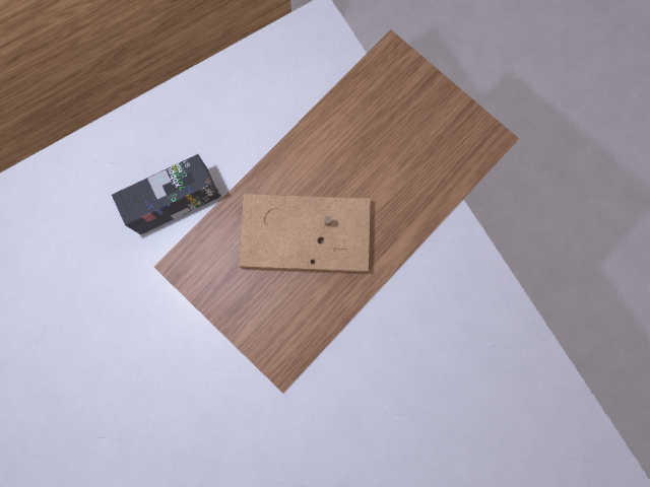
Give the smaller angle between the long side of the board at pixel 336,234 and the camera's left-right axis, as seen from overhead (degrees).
2

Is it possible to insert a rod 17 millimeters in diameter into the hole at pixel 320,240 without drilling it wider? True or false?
false

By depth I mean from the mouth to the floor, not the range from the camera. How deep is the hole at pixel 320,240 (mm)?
15

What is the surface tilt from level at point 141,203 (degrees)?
0

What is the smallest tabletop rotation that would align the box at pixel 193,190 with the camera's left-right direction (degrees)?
27

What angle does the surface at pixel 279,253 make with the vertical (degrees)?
90

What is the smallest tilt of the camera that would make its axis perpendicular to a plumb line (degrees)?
80

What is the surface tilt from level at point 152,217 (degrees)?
89

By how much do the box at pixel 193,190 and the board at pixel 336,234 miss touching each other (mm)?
37

